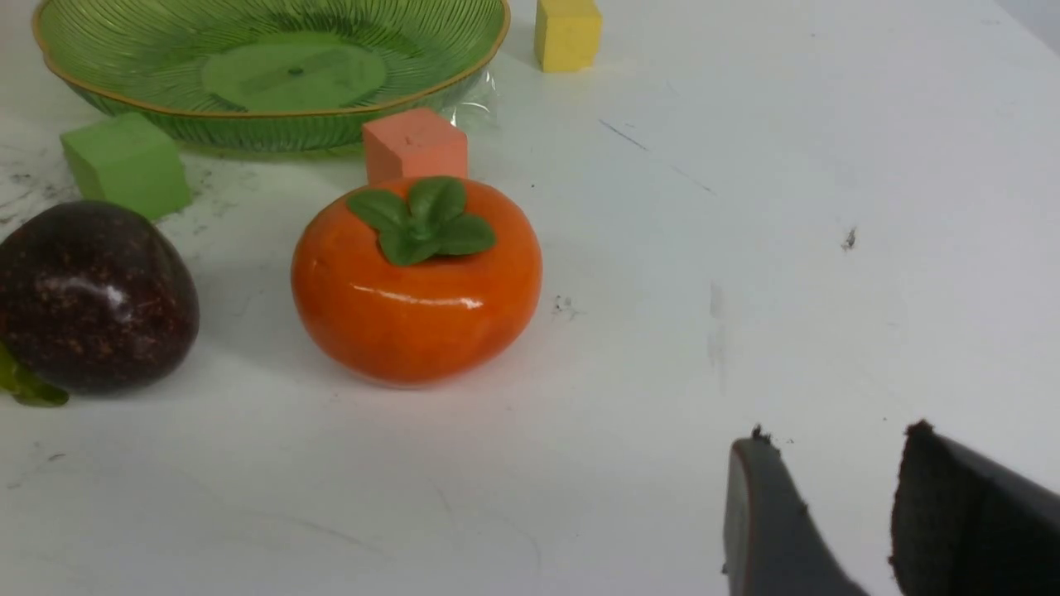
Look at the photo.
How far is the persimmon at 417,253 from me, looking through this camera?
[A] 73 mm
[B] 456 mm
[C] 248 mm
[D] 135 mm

C

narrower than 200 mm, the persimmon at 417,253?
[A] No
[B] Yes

B

